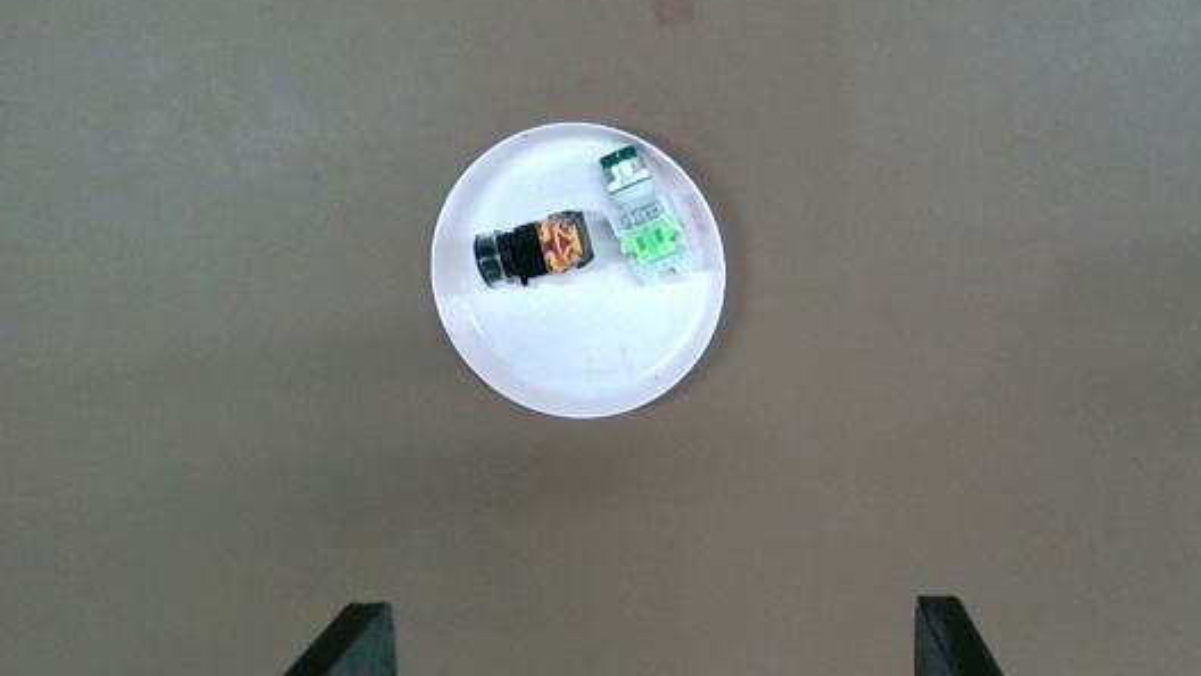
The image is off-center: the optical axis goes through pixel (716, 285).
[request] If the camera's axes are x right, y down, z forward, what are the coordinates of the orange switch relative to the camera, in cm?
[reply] (-10.7, -2.1, 53.4)
